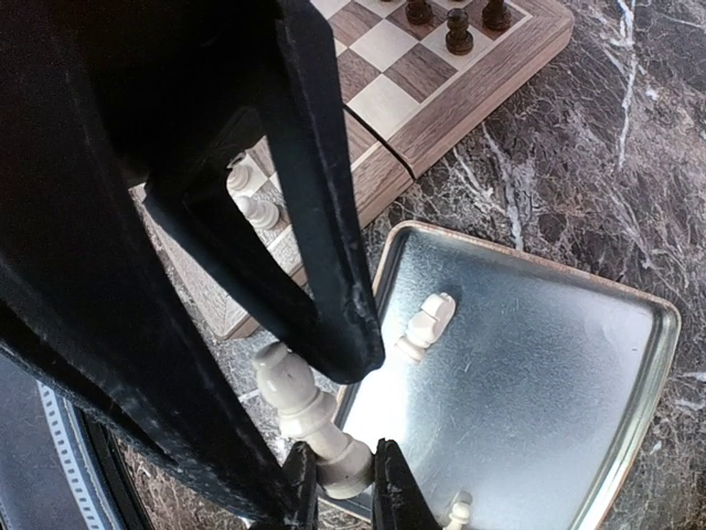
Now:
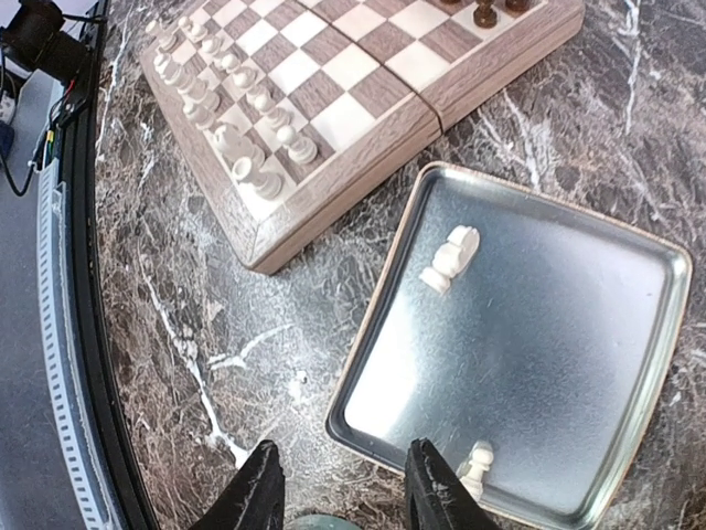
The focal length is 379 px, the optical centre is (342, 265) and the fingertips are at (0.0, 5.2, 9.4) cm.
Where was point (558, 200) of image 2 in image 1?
[541, 259]
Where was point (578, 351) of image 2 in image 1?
[557, 411]
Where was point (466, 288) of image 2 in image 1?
[442, 354]
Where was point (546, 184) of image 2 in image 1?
[529, 236]
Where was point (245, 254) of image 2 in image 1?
[217, 325]
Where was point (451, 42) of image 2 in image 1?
[421, 75]
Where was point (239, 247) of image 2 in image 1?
[211, 318]
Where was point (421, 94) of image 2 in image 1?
[389, 143]
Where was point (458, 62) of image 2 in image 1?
[429, 101]
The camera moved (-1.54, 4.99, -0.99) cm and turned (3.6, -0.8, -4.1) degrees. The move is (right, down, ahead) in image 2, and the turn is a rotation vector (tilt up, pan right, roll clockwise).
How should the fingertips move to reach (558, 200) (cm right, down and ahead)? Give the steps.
Same point in image 1: (541, 259)
Lens distortion: too large to triangulate
Depth by eye ≈ 17.9 cm
Right of the camera ≈ 11.6 cm
Down from the camera ≈ -3.5 cm
From the fingertips = (right, down, depth) - fingertips = (11.6, -3.5, 17.9) - (0.0, 5.2, 9.4) = (11.6, -8.7, 8.5) cm
Between the fingers? no
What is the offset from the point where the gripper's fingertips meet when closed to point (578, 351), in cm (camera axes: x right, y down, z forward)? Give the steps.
Same point in image 1: (557, 411)
Lens distortion: too large to triangulate
Depth by eye ≈ 17.3 cm
Right of the camera ≈ 12.7 cm
Down from the camera ≈ 4.6 cm
From the fingertips = (right, down, depth) - fingertips = (12.7, 4.6, 17.3) - (0.0, 5.2, 9.4) = (12.7, -0.6, 7.9) cm
Between the fingers? no
